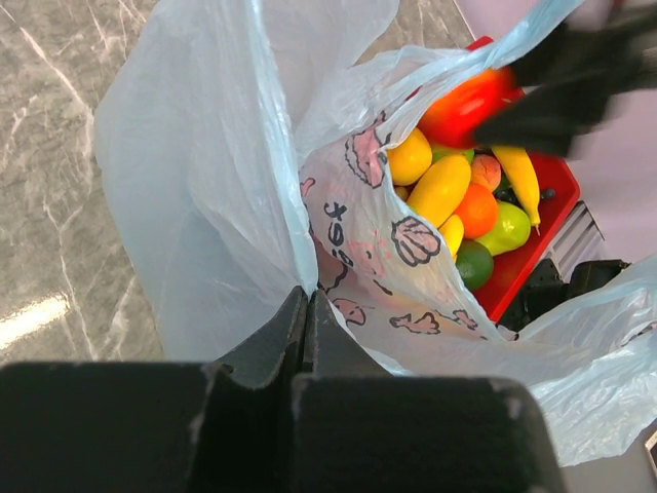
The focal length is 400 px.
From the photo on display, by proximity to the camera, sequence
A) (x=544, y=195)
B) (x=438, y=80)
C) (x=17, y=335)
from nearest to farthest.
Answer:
1. (x=438, y=80)
2. (x=17, y=335)
3. (x=544, y=195)

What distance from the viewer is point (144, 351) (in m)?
0.364

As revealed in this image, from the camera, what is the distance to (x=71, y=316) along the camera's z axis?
1.121 feet

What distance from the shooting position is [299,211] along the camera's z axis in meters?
0.149

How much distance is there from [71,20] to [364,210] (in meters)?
0.350

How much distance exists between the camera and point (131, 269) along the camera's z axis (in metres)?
0.371

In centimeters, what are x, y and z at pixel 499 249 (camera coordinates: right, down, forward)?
(24.3, 0.0, 56.5)

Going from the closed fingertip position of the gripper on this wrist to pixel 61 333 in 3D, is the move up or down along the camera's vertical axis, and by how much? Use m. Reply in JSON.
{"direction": "down", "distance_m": 0.053}

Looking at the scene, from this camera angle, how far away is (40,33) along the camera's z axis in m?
0.369

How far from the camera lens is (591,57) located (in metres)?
0.250

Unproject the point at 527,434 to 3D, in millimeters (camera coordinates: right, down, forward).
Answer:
(15, 14, 31)

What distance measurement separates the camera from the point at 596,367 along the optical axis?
210 mm

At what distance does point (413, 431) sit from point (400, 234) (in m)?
0.256

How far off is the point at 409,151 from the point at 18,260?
409 mm

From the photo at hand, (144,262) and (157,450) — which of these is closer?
(157,450)

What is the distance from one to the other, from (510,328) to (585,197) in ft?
1.210

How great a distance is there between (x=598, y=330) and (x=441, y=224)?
0.873ft

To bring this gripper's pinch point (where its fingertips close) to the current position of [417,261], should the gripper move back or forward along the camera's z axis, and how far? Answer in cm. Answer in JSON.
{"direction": "forward", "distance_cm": 13.7}

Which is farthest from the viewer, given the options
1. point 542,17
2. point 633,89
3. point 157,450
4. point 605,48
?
point 633,89

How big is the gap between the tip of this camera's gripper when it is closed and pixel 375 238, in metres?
0.153

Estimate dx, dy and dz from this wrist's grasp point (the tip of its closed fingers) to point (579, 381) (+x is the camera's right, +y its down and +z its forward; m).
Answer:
(0.138, 0.052, 0.059)

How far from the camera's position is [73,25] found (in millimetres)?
385

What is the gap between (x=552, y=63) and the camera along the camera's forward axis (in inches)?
10.23

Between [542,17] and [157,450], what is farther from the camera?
[542,17]

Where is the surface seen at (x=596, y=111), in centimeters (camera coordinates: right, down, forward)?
(18.6, -9.5, 27.4)

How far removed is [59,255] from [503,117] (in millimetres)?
381

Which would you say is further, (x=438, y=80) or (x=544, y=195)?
(x=544, y=195)
